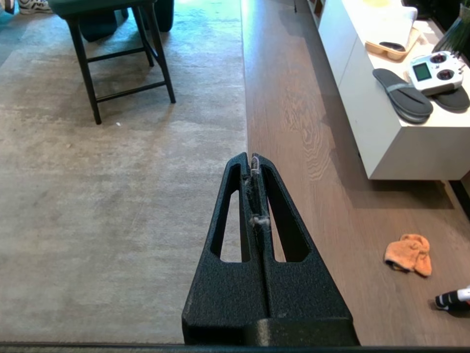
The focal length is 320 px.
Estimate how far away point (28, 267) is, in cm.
115.5
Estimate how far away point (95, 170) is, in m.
1.424
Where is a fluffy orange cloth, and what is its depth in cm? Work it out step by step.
Position in the image: (408, 258)
Opposite edges: (387, 247), (429, 257)
Size in pixels = √((429 - 387)² + (257 - 247)²) = 43 px
Real size ≈ 15.2 cm
Depth = focal length × real size / size in pixels = 320 × 15.2 / 43 = 113.1 cm
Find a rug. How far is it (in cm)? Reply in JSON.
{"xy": [61, 204], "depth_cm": 131.6}
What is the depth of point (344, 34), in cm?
156.2
